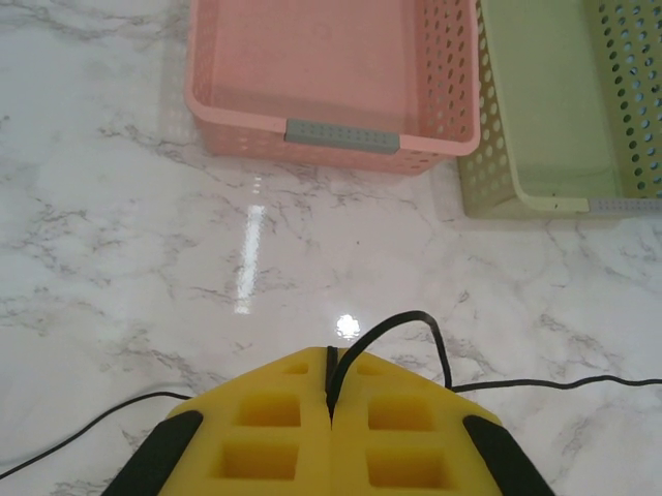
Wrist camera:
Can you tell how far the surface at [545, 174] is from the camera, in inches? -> 15.9
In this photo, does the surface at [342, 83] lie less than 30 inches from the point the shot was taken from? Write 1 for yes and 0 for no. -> 1
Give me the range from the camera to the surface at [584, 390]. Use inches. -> 14.6
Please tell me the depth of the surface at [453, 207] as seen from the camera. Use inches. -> 14.8
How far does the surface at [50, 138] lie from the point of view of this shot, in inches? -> 12.0
